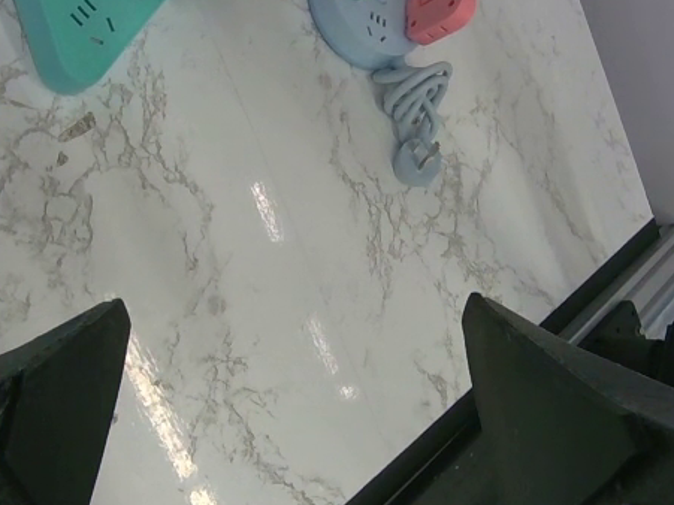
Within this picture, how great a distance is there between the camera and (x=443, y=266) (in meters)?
0.504

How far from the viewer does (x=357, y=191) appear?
454 millimetres

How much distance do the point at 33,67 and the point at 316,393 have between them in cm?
27.1

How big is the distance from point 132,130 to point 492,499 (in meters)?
0.408

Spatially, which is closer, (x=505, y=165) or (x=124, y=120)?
(x=124, y=120)

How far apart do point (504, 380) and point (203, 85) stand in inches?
12.50

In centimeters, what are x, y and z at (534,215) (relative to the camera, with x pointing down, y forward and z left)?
(-3.7, 59.5, -19.6)

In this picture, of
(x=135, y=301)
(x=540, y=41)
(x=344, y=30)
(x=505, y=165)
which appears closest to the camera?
(x=135, y=301)

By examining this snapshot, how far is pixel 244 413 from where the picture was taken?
373 mm

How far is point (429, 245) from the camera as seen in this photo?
497 millimetres

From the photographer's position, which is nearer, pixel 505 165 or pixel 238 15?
pixel 238 15

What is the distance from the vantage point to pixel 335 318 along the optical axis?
0.426 metres

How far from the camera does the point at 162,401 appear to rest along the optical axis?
0.341m

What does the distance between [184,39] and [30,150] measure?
0.127 meters

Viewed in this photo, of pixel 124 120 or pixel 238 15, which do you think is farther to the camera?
pixel 238 15

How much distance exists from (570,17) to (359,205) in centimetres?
42.1

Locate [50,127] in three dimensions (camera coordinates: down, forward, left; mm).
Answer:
(-70, 317, 161)

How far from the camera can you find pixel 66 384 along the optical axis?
0.108 meters

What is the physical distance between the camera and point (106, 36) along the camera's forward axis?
1.027 feet

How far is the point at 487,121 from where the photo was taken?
0.568m

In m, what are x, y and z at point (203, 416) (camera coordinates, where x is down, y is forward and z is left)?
(0.100, 0.356, 0.082)

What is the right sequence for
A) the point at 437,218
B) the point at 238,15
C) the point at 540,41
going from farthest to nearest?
1. the point at 540,41
2. the point at 437,218
3. the point at 238,15

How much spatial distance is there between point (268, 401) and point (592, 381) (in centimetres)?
31.3
